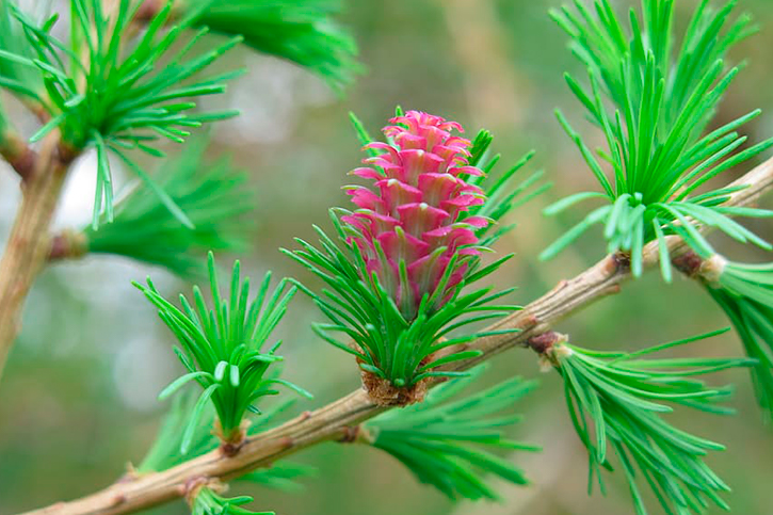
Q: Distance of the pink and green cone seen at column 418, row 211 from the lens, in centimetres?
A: 8.8 centimetres
